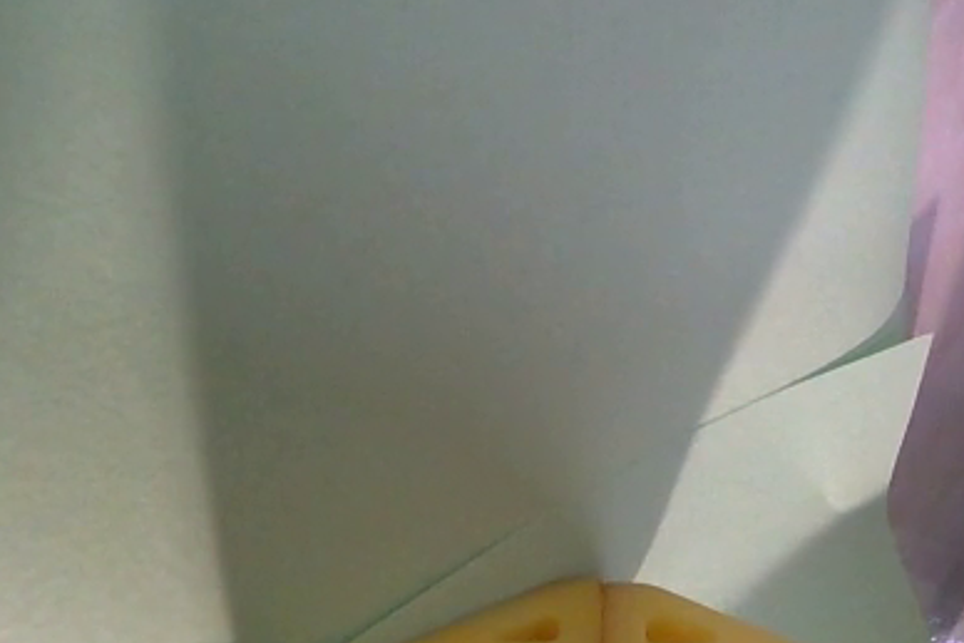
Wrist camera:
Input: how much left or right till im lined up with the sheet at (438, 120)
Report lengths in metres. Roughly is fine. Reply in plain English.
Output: I'd say 0.01 meters to the left.
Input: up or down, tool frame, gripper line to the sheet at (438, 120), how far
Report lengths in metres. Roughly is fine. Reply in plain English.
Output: 0.05 meters up.
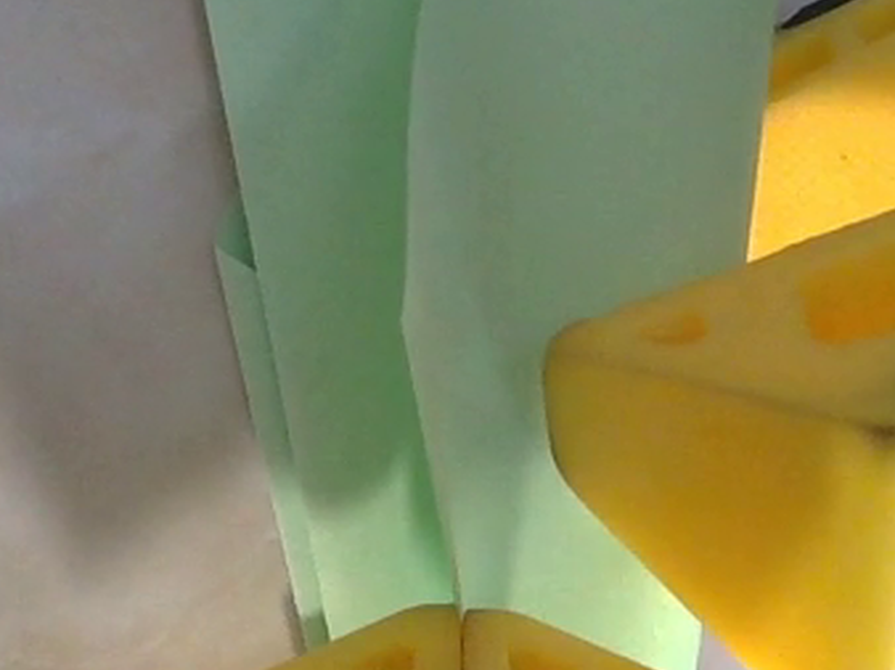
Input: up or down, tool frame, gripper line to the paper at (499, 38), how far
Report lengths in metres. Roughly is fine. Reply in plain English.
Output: 0.05 meters up.
